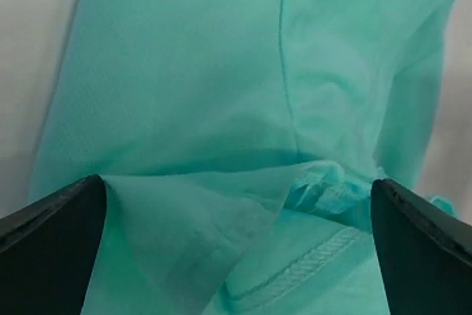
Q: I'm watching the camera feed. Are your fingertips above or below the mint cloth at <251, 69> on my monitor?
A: Below.
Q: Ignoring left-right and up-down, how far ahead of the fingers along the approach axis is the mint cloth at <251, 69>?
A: About 70 mm.
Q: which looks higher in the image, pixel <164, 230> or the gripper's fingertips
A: The gripper's fingertips.
